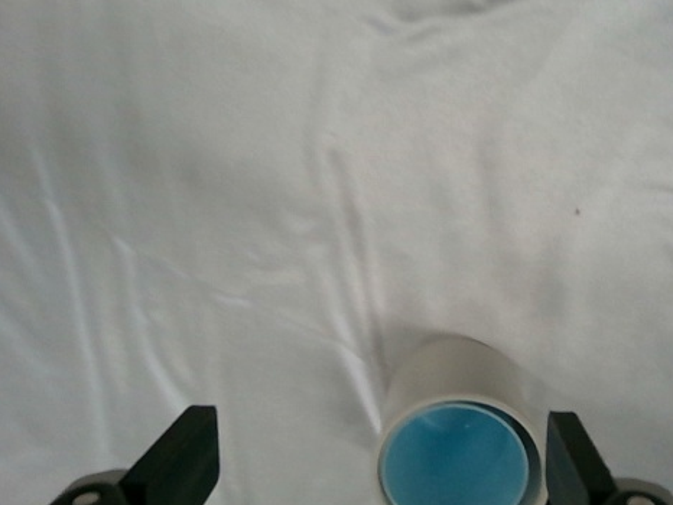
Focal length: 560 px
the cloth located at (386, 90) distance along gripper axis (inches): 7
the cloth located at (386, 90) vertical offset from gripper line, gripper frame (inches): up by 5
